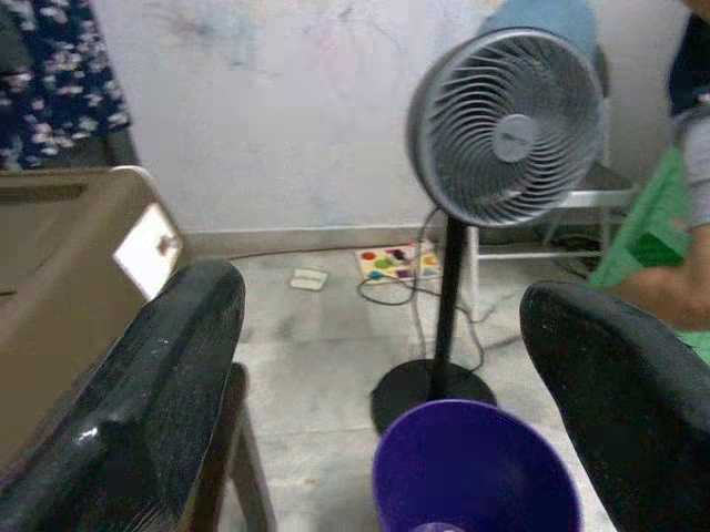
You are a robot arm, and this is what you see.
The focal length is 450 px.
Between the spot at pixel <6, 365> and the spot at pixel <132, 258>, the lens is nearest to the spot at pixel <6, 365>.
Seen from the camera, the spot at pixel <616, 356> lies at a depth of 3 inches.
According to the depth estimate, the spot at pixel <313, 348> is 47 inches from the camera.
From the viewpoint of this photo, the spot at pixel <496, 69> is 22 inches away.
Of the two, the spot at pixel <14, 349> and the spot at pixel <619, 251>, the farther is the spot at pixel <619, 251>.
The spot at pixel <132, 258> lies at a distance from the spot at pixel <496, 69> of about 19 inches.
